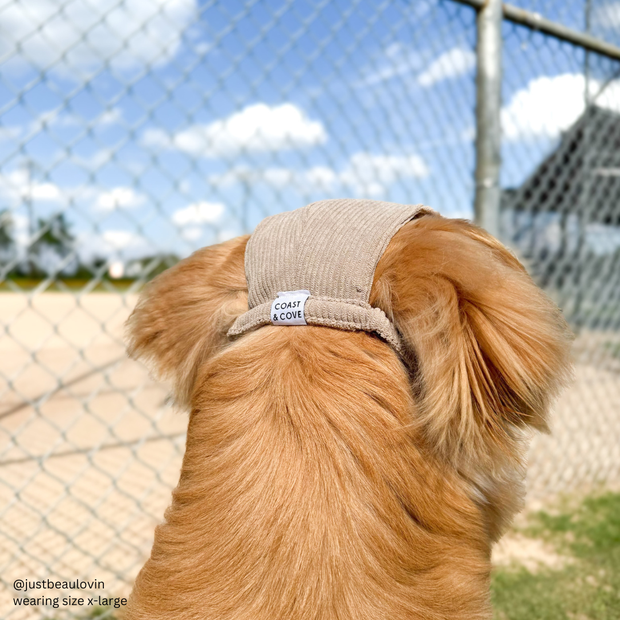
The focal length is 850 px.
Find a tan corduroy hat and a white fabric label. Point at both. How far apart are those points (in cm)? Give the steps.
Tan corduroy hat: at (321, 265), depth ≈ 56.0 cm
White fabric label: at (289, 308), depth ≈ 55.4 cm
Difference in the image plane ≈ 3.5 cm
Depth difference = 56.0 − 55.4 = 0.6 cm
Total distance = √(difference in the image plane² + depth difference²) = √(3.5² + 0.6²) = 3.6 cm
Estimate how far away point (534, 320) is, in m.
0.505
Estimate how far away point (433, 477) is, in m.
0.538
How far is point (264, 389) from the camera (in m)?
0.540
